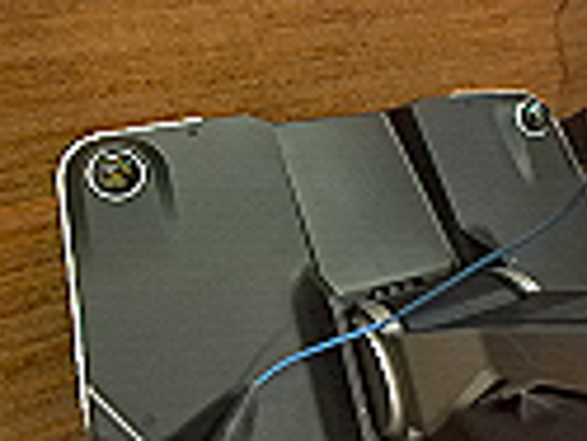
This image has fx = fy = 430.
larger camera distance point <378, 410> or point <223, 232>: point <223, 232>
greater camera distance (point <115, 405>, point <157, 147>): point <157, 147>
est. distance point <115, 405> to point <223, 232> (mm): 181
real distance point <518, 250> to point <157, 147> (mm): 439
real distance point <500, 63> to point <378, 410> (mm): 845
